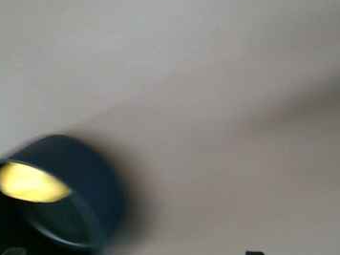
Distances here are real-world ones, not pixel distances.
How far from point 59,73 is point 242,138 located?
0.205 meters

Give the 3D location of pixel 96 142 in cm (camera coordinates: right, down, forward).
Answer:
(-8.3, 1.7, 41.3)

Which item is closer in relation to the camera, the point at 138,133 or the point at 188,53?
the point at 188,53

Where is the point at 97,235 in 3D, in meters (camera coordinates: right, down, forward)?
(-0.072, 0.106, 0.362)

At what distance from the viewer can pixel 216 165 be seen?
0.379m

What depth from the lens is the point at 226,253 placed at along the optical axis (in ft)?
1.341

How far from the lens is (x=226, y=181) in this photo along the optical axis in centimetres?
38.2

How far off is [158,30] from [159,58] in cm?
2.7

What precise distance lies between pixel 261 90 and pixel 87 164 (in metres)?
0.194

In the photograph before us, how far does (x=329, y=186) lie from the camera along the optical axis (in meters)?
0.353

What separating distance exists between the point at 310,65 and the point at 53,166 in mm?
258

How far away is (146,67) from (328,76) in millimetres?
168

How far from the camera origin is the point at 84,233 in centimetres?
45.0

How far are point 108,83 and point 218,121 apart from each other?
12.1 cm

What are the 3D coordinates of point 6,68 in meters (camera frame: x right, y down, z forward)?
(-0.186, -0.067, 0.414)

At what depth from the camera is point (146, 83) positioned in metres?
0.373

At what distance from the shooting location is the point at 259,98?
0.346 meters

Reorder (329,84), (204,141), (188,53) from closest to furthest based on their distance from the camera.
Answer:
1. (329,84)
2. (188,53)
3. (204,141)

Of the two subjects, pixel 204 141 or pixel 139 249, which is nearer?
pixel 204 141

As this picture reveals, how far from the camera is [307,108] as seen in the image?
1.105 feet

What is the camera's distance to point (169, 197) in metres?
0.409

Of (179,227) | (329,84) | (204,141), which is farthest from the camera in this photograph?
(179,227)

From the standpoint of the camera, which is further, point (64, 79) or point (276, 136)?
point (64, 79)
